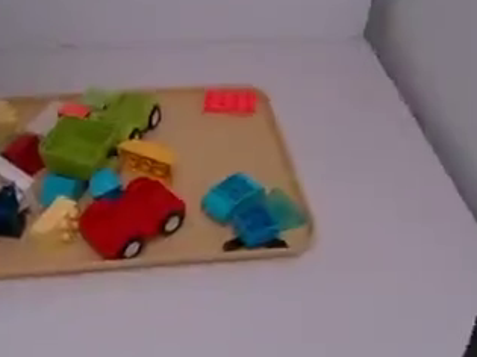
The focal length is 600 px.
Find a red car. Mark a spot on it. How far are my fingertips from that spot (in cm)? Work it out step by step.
Where the fingertips would meet: pixel (186, 350), depth ≈ 9.5 cm
Red car: pixel (117, 227), depth ≈ 54.0 cm
Ahead = object depth - fingertip depth = 54.0 - 9.5 = 44.5 cm
Right of the fingertips ≈ -5.9 cm
Down from the fingertips ≈ 5.1 cm
Straight-line distance = √(ahead² + right² + down²) = √(44.5² + (-5.9)² + 5.1²) = 45.2 cm
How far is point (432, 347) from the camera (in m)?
0.48
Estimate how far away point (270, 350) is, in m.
0.48
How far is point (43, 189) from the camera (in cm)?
59.0
